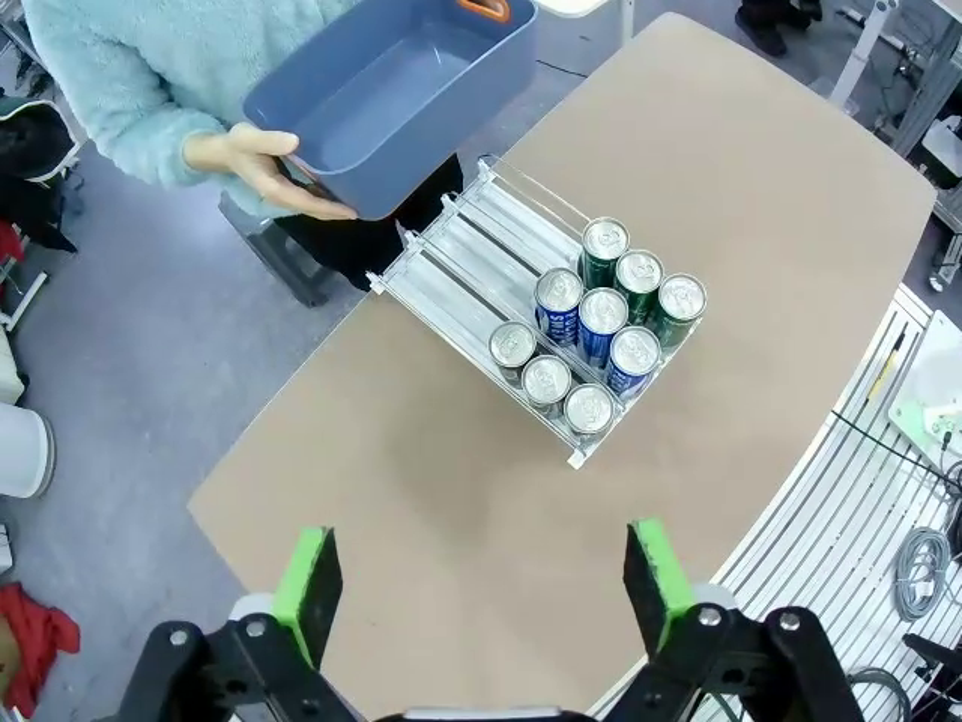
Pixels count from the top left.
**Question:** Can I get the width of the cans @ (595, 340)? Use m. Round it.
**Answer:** Approximately 0.04 m.

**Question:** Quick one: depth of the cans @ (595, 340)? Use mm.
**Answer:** About 565 mm from the camera.

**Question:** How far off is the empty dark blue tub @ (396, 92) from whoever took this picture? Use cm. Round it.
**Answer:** 55 cm or so.

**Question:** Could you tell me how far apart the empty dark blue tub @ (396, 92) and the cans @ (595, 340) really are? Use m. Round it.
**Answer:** Best guess: 0.36 m.

